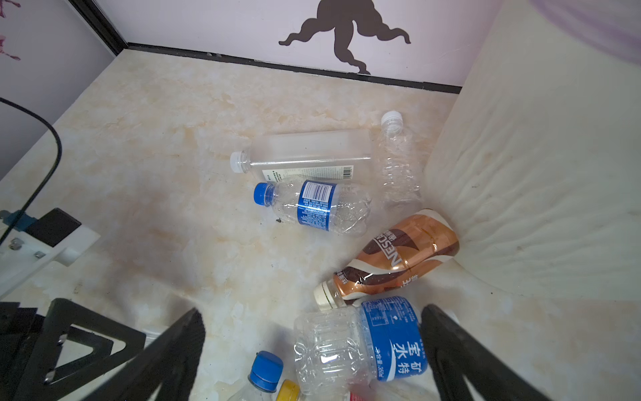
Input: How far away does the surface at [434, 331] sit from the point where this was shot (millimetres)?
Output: 86
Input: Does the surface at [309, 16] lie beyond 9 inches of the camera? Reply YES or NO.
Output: YES.
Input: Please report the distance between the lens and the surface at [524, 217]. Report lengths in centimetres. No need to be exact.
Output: 16
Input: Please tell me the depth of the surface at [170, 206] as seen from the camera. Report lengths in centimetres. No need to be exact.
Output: 36
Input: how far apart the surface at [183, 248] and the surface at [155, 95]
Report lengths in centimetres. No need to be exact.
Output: 34
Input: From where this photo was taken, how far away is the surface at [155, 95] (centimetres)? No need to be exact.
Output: 47
